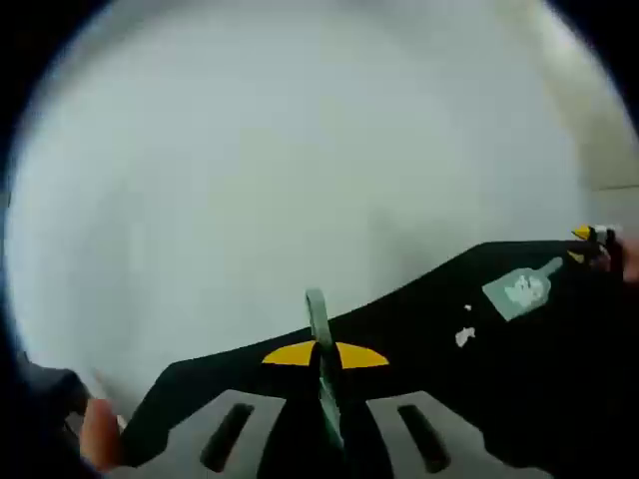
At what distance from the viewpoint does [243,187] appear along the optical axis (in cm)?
48.4

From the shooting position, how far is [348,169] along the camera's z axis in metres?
0.566

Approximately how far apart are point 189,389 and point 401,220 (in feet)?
2.371

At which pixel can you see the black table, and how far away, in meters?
(419, 329), 0.354 meters

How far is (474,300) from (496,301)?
56 mm

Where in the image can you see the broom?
(319, 329)

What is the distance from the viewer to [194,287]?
0.449 meters

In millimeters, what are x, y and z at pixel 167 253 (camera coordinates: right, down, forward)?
(-404, 19, 426)

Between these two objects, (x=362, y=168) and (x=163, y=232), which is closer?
(x=163, y=232)

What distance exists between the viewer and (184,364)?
0.405 m

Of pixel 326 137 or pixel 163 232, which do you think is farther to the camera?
pixel 326 137

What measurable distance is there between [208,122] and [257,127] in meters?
0.148

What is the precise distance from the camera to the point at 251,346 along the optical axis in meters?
0.478

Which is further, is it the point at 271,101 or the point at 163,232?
the point at 271,101

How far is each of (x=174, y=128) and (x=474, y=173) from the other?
107.8 centimetres

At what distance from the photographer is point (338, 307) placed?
55.6 cm

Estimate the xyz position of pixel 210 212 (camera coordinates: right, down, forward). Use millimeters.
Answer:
(-286, -85, 461)

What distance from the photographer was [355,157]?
57.3 centimetres

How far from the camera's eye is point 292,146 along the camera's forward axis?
518 millimetres
